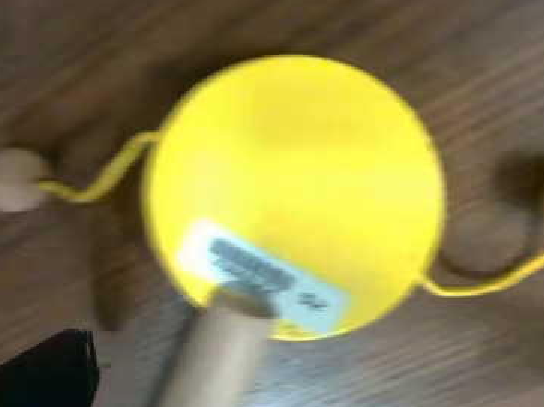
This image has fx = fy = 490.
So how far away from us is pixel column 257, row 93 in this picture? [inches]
3 in.
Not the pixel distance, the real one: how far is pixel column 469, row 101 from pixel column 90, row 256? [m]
0.08 m.
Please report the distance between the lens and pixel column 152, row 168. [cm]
8 cm.
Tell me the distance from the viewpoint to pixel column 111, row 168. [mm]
93 mm.
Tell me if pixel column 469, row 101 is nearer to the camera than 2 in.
No.
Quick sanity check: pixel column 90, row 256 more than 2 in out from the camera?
Yes.
